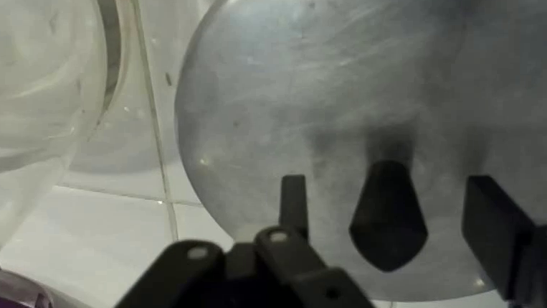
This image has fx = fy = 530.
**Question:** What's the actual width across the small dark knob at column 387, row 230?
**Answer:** around 0.023 m

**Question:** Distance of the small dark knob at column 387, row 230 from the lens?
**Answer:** around 0.154 m

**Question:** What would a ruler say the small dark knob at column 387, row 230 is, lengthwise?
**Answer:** around 0.034 m

